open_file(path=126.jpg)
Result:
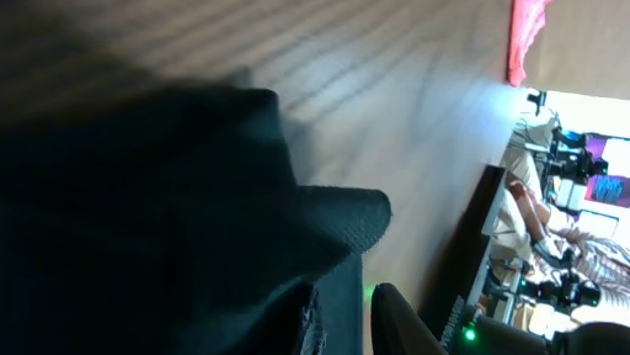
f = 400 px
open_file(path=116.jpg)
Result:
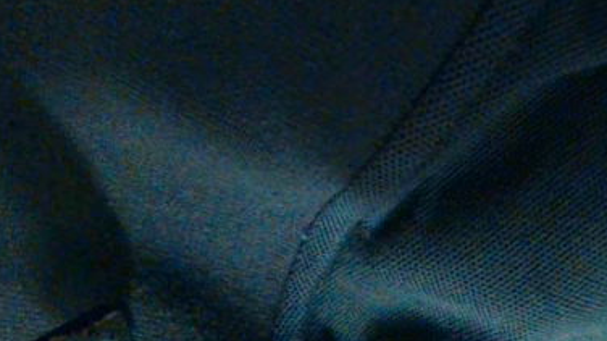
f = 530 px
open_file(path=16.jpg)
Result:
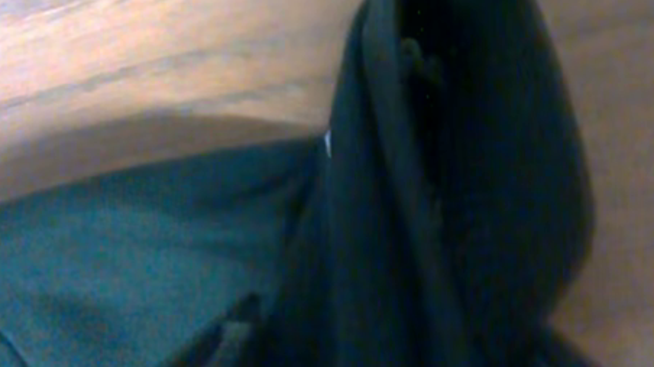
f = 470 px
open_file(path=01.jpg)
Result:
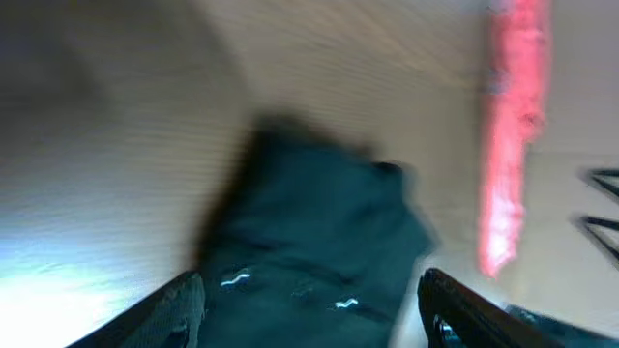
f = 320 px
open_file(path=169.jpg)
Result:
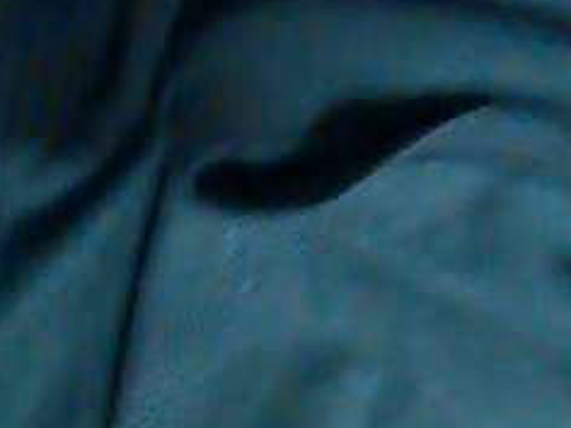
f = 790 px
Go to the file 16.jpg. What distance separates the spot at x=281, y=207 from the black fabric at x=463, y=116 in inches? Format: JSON {"estimate_in": 1.7}
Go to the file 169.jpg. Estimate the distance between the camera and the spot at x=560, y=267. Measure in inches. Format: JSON {"estimate_in": 6.9}
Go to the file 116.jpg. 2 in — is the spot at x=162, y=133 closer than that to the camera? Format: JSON {"estimate": false}
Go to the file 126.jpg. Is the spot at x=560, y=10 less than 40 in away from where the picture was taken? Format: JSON {"estimate": true}
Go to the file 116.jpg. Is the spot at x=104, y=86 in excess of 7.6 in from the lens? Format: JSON {"estimate": false}
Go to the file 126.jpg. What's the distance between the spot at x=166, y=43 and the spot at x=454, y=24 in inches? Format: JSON {"estimate_in": 6.9}
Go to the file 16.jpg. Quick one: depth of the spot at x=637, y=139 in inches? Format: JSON {"estimate_in": 3.3}
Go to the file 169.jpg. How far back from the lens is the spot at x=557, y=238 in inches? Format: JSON {"estimate_in": 6.8}
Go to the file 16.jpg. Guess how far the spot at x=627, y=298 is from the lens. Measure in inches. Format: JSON {"estimate_in": 3.4}
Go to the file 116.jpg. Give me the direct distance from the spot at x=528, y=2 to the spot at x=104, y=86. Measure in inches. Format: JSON {"estimate_in": 2.7}
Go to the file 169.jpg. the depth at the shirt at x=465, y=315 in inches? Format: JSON {"estimate_in": 6.9}
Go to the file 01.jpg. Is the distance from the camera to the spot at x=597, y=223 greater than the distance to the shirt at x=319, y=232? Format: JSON {"estimate": true}
